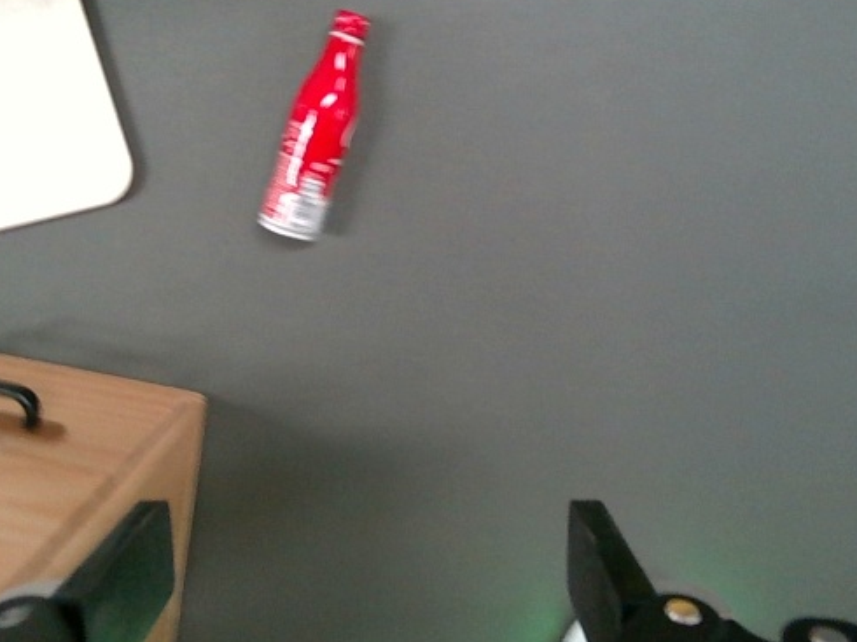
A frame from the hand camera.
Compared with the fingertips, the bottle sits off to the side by 6 cm to the left.
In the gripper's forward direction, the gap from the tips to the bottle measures 41 cm.
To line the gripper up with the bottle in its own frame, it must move 14 cm up.
